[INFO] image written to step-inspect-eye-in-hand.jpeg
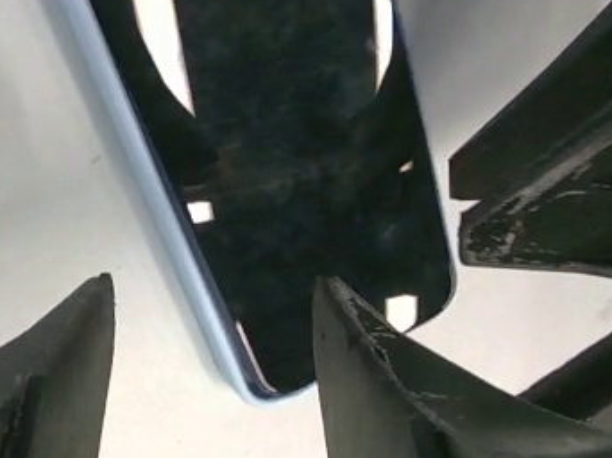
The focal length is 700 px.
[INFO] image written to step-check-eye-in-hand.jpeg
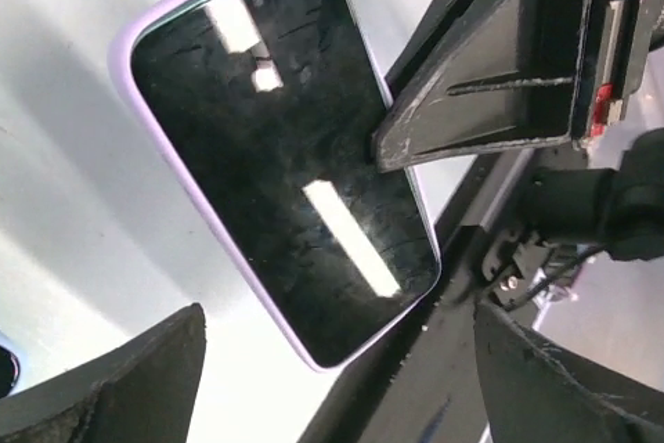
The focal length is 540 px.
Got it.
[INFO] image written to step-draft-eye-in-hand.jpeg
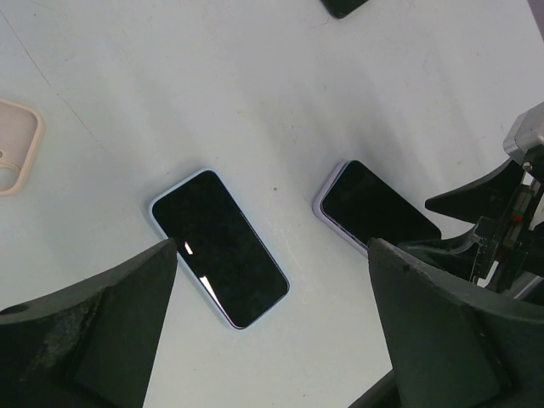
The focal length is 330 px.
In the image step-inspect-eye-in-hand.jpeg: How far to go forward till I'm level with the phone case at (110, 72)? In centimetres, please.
around 4.4cm

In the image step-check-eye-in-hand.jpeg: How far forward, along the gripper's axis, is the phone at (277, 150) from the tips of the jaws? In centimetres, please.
around 5.6cm

